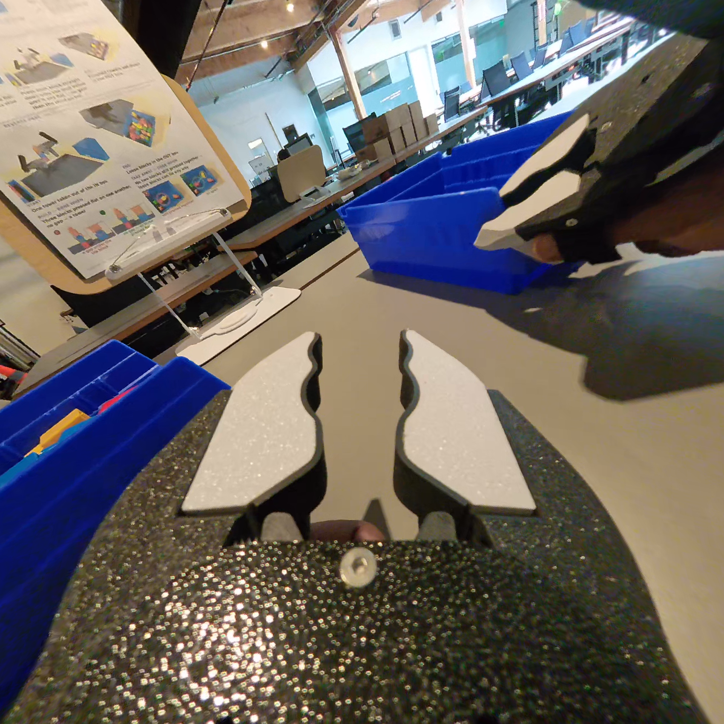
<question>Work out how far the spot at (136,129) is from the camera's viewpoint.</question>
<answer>approximately 46.7 centimeters</answer>
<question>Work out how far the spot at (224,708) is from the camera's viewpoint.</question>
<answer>approximately 3.7 centimeters</answer>
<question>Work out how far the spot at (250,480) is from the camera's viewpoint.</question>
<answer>approximately 6.8 centimeters</answer>
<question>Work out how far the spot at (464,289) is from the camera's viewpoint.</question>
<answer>approximately 33.7 centimeters</answer>
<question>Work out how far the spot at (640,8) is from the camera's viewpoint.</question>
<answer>approximately 11.5 centimeters</answer>
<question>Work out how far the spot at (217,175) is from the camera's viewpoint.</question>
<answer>approximately 52.7 centimeters</answer>
